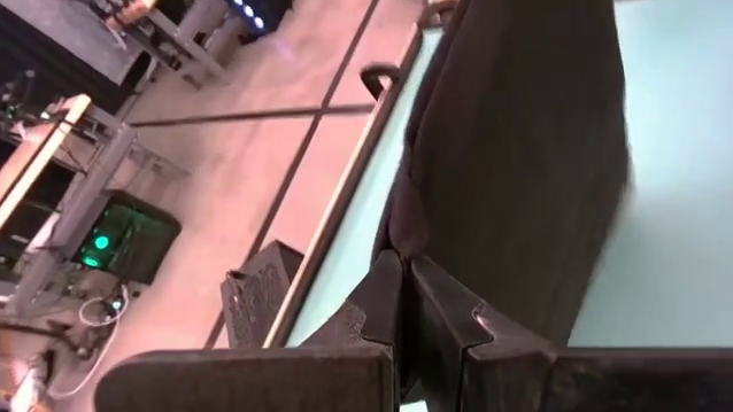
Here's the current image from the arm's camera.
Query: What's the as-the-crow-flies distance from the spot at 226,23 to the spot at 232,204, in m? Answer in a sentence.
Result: The spot at 226,23 and the spot at 232,204 are 1.97 m apart.
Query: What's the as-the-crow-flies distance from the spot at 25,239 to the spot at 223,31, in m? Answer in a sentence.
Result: The spot at 25,239 and the spot at 223,31 are 2.32 m apart.
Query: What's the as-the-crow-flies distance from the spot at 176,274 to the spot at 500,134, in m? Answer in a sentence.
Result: The spot at 176,274 and the spot at 500,134 are 2.79 m apart.
